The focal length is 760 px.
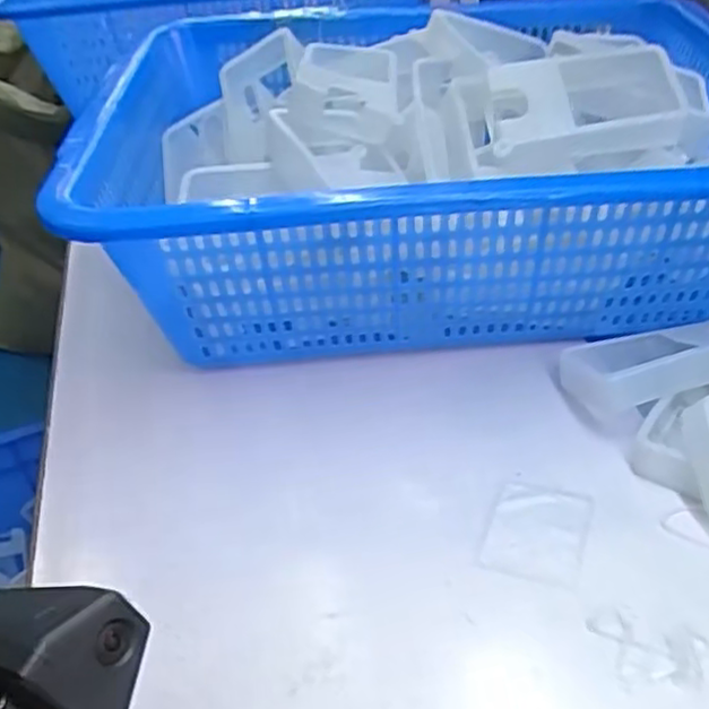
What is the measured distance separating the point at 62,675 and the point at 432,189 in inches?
9.20

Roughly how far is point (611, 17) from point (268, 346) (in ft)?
1.17

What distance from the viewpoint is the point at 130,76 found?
0.49 metres

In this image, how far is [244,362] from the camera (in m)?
0.43

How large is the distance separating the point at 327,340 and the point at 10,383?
163.2 centimetres

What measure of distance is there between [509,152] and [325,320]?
0.12m

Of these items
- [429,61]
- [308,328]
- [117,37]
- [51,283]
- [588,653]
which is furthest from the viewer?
[51,283]

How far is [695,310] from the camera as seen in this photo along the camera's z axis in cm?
41.2

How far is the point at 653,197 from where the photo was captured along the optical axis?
33.0cm

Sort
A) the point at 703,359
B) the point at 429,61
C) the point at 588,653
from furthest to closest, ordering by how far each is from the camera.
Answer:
1. the point at 429,61
2. the point at 703,359
3. the point at 588,653

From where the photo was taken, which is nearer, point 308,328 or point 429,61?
point 308,328

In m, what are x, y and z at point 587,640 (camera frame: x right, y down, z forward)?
(0.090, 0.111, 0.285)

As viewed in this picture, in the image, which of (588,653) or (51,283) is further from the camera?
(51,283)

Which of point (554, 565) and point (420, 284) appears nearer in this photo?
point (554, 565)

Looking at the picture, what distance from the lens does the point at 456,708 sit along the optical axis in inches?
10.60

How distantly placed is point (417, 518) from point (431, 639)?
18.0 centimetres

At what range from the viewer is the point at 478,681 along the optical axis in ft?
0.90

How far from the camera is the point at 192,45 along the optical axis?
1.925 feet

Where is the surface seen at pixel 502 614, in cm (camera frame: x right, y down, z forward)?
(5.9, 10.4, 29.6)

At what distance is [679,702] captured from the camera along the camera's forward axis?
262mm

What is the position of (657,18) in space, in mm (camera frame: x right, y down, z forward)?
(215, -238, 547)

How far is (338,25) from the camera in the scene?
56.6 cm

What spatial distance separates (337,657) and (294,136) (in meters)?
0.26
